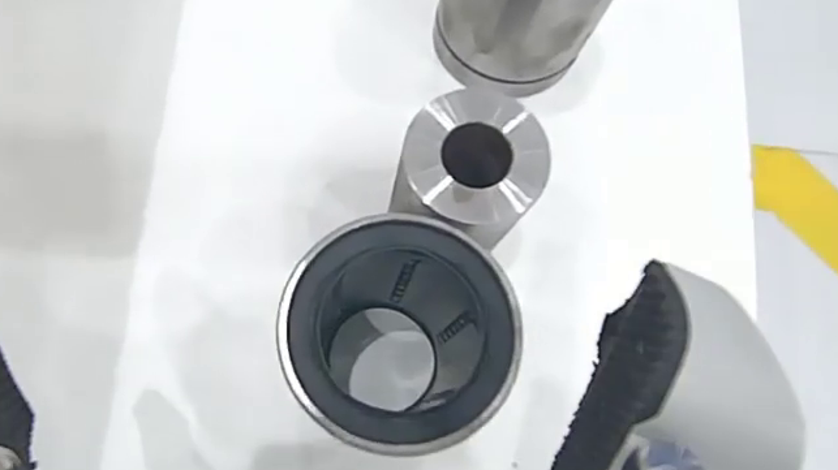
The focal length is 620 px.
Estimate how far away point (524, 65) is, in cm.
19.5
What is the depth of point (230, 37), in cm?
22.6
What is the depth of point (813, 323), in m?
0.791
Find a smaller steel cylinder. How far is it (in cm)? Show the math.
Pixel: (476, 160)
Opposite edges: (405, 136), (542, 189)
Apparent span = √((542 − 405)² + (189 − 136)²) = 147 px
Physical span ≈ 3.7 cm
Distance = focal length × physical span / apparent span = 620 × 3.7 / 147 = 15.6 cm
